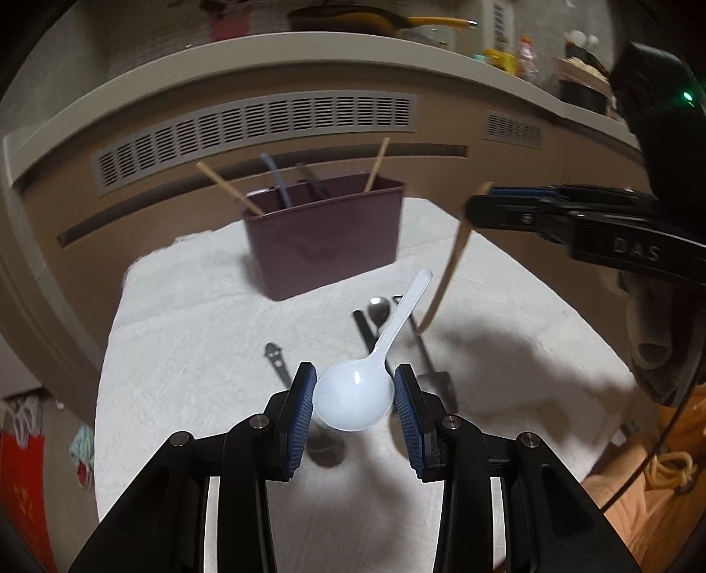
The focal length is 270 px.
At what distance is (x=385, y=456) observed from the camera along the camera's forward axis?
0.577 feet

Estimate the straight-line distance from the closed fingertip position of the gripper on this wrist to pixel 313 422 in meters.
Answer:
0.097

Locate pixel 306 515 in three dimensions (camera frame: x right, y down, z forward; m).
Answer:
(-0.033, 0.149, 0.140)

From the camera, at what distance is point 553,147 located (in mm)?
594

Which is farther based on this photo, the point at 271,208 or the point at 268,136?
the point at 268,136

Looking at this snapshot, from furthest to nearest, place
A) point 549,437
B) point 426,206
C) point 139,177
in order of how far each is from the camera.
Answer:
1. point 426,206
2. point 139,177
3. point 549,437

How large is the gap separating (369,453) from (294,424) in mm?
127

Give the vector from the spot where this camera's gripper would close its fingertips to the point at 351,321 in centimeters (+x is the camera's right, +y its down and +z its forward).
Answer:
(-0.2, -1.0, 15.0)

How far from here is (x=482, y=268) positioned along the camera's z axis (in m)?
0.350

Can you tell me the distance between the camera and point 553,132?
556 millimetres

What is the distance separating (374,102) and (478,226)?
39.7 cm

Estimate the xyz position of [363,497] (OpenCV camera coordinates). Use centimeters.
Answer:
(0.7, 13.9, 15.2)

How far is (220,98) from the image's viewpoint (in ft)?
0.955

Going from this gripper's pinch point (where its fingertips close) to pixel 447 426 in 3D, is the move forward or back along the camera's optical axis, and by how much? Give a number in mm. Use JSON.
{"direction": "back", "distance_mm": 55}

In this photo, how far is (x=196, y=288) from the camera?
1.047ft

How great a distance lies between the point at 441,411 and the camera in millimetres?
85

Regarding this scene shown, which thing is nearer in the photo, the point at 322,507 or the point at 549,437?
the point at 322,507

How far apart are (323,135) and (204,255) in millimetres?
278

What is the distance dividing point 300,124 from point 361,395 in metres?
0.421

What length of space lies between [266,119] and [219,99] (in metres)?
0.086

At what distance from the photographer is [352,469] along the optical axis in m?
0.168

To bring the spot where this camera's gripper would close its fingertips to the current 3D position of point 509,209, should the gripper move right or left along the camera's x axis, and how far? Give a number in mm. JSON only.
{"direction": "right", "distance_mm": 78}

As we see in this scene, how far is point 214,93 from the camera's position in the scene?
281mm

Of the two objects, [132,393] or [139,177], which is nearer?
[132,393]

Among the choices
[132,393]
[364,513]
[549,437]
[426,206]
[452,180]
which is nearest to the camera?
[364,513]

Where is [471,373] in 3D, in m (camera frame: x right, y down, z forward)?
(0.109, 0.070, 0.228)

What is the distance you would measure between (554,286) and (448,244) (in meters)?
0.701
